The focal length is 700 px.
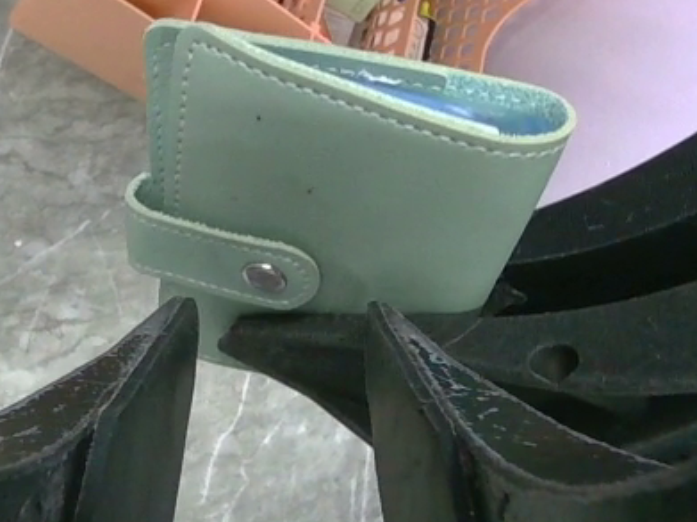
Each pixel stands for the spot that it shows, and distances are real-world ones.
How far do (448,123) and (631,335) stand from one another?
5.7 cm

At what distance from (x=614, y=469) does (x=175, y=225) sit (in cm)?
10.3

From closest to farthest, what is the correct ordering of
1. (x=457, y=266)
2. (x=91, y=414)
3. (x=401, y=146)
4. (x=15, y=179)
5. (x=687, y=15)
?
(x=91, y=414), (x=401, y=146), (x=457, y=266), (x=15, y=179), (x=687, y=15)

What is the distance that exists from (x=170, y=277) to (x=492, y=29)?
0.488 m

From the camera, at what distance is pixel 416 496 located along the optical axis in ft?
0.355

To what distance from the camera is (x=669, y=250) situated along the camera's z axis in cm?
15.0

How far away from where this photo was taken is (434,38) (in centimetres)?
62.4

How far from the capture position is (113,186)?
0.441 m

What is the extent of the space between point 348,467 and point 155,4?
0.363 meters

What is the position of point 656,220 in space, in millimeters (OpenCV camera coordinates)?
(63, -9, 148)

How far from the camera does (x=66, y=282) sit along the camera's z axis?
16.31 inches

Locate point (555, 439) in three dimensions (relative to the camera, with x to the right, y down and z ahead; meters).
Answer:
(0.024, 0.020, 0.083)

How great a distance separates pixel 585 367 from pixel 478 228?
3.4 cm

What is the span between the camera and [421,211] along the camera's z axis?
0.134 m

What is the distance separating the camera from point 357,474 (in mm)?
547

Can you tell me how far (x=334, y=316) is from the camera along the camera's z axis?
0.166 metres

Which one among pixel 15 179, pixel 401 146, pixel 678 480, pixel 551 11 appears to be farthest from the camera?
pixel 551 11

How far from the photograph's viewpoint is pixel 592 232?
15.7cm

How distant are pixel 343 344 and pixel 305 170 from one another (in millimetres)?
48

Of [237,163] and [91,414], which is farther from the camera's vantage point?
[237,163]

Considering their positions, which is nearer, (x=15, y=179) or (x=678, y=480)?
(x=678, y=480)

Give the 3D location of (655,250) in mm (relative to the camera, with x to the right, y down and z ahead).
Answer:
(64, -2, 151)

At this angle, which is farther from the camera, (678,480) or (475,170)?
(475,170)
